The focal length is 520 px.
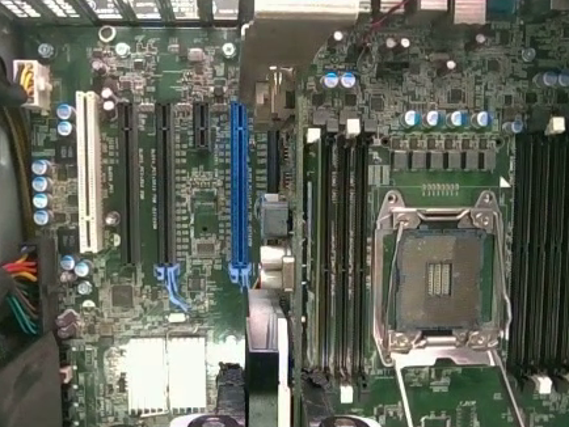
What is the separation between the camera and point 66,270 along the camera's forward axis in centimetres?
27.7

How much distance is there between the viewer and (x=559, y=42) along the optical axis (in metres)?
0.308

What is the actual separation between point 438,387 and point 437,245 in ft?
0.281

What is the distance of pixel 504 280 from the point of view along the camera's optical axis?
0.309 m

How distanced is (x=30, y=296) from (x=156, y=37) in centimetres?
15.5

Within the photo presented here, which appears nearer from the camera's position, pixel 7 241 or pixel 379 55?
pixel 7 241

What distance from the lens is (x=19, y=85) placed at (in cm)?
23.7

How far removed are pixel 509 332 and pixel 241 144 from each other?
0.192 meters

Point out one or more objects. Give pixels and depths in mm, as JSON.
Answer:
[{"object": "gpu", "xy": [262, 402], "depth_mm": 128}]

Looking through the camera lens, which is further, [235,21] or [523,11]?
[523,11]

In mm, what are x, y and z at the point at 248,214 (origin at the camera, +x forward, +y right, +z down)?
(289, -21, 0)

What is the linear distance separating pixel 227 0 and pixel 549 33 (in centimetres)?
18.8

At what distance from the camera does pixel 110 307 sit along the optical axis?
286 mm

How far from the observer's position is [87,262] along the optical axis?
11.00 inches

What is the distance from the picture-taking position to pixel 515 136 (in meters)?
0.306

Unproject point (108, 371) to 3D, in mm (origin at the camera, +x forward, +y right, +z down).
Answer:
(288, -102, 91)

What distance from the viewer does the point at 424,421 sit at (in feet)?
1.026

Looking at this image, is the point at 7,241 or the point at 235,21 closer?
the point at 7,241
